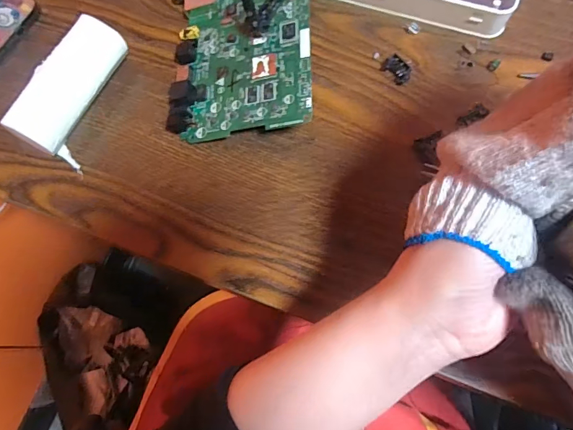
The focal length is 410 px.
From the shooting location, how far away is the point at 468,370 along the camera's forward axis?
10.36 inches

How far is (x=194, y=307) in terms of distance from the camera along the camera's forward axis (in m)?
0.418

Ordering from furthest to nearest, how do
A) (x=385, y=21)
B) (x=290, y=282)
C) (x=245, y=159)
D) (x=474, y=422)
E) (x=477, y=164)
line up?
(x=474, y=422)
(x=385, y=21)
(x=245, y=159)
(x=290, y=282)
(x=477, y=164)

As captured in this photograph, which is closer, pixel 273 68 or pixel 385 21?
pixel 273 68

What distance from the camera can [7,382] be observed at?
32.33 inches

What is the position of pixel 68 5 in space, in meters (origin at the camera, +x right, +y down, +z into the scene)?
(-0.189, -0.181, 0.355)

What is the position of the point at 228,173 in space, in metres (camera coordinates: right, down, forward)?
(-0.044, -0.031, 0.307)

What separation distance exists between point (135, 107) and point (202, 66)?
2.46 inches

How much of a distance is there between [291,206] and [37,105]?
19.7 centimetres

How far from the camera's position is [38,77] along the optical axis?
0.988 ft

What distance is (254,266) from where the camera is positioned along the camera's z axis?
0.941ft

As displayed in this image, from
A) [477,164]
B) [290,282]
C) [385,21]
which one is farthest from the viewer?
[385,21]

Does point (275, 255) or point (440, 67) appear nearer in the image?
point (275, 255)

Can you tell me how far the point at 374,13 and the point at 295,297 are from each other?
245mm

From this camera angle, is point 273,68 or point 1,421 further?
point 1,421

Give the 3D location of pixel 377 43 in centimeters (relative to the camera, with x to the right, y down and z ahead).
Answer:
(7.4, -14.0, 33.7)

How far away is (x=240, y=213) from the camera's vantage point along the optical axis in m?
0.296

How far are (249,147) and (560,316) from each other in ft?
0.744

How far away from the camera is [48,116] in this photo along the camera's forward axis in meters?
0.295

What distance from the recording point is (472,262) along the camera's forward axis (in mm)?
161

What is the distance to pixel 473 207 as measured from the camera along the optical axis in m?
0.162

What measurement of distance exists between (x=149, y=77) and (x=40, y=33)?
101 millimetres

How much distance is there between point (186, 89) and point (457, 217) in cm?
23.4
